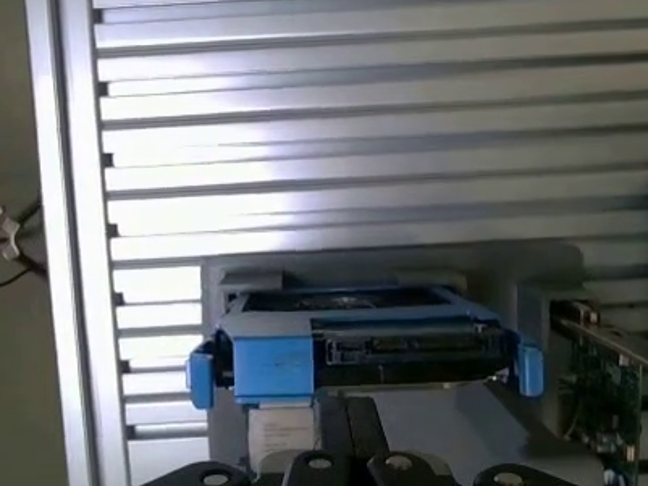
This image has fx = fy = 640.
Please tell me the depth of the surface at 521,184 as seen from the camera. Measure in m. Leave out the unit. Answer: 0.365
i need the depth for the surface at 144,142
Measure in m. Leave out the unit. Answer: 0.354
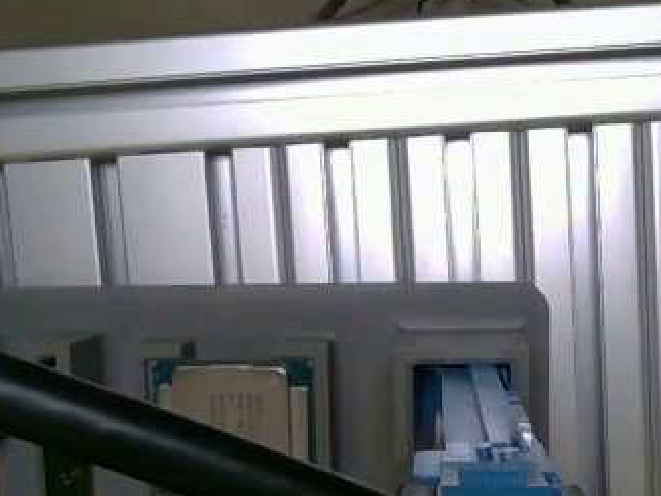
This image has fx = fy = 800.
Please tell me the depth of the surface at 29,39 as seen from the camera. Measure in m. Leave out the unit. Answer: 1.188
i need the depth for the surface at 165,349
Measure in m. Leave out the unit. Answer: 0.262
